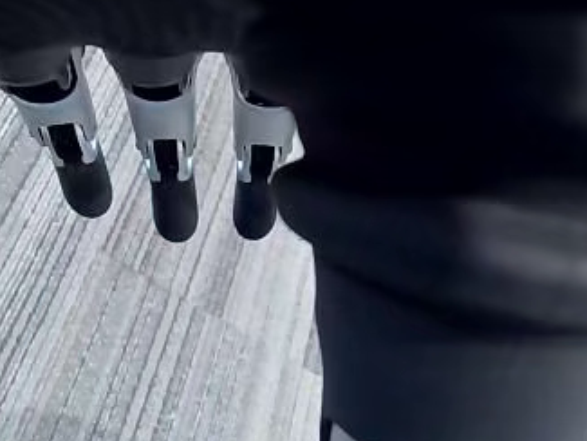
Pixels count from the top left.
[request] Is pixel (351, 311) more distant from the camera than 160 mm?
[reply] no
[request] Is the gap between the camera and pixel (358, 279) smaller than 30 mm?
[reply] no
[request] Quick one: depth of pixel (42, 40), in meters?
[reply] 0.090 m
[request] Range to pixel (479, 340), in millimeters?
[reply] 61 mm
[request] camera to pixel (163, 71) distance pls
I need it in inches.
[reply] 4.9 in
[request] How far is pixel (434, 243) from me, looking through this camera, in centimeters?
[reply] 5.6 cm
